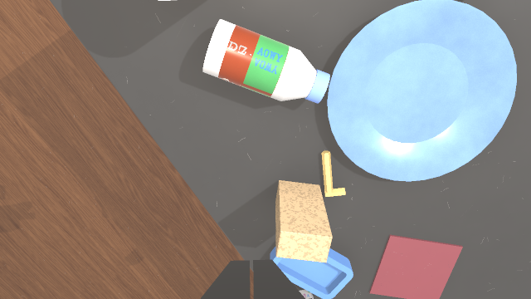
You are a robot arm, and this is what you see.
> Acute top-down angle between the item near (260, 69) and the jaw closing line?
About 20°
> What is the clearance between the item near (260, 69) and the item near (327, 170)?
About 6 cm
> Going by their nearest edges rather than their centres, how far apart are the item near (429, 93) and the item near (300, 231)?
About 5 cm
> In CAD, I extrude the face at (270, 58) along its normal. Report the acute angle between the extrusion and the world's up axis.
About 28°
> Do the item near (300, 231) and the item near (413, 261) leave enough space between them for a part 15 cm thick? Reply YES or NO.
NO
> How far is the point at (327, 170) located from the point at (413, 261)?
About 17 cm
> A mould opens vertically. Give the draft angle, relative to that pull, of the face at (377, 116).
About 90°
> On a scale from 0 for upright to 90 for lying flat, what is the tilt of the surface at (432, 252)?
About 90°
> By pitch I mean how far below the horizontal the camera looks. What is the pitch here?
About 67°
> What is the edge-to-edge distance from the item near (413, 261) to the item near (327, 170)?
About 8 cm
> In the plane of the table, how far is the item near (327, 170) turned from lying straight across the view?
About 82°
